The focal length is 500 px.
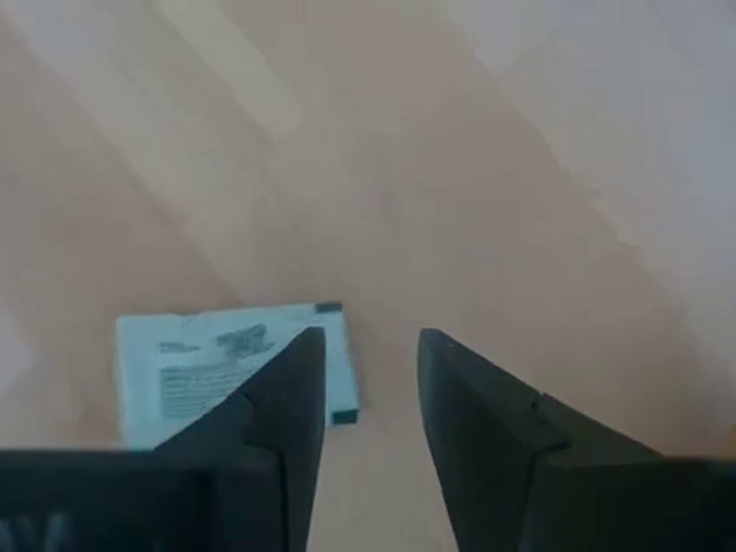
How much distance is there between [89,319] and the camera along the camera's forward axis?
0.379ft

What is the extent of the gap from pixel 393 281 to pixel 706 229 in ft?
0.283

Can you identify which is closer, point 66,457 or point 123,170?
point 66,457

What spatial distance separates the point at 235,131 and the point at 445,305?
68 millimetres

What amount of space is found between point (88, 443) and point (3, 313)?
0.124ft

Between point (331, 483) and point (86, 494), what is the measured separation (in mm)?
100

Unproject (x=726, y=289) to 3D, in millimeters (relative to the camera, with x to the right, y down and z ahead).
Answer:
(96, 4, 142)

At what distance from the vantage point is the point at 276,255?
12.2 cm

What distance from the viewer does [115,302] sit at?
0.116 meters

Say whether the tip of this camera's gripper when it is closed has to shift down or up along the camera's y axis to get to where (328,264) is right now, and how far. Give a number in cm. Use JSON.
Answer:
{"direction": "up", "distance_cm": 2.1}

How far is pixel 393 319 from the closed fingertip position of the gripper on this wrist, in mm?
20

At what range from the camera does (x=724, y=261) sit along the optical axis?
0.142 m

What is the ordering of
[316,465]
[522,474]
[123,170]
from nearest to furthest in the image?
1. [522,474]
2. [316,465]
3. [123,170]

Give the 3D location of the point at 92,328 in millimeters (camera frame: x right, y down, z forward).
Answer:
(-67, 13, 116)

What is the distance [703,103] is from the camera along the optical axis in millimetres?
140

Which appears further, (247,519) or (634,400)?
(634,400)

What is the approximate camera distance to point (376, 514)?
128 millimetres

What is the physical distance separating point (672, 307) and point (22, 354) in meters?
0.167

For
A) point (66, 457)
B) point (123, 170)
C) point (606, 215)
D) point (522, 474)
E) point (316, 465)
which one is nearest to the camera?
point (66, 457)

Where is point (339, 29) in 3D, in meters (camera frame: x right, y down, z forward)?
(-0.007, -0.061, 0.123)

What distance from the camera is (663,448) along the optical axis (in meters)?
0.140

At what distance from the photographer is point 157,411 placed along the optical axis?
0.115 metres

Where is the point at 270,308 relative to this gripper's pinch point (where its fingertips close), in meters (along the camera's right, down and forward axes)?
(-0.025, -0.010, 0.012)

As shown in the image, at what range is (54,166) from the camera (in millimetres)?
113

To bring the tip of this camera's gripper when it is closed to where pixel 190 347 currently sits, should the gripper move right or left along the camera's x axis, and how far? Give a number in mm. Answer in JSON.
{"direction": "left", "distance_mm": 44}

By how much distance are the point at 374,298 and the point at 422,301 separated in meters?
0.012

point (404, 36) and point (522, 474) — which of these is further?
point (404, 36)
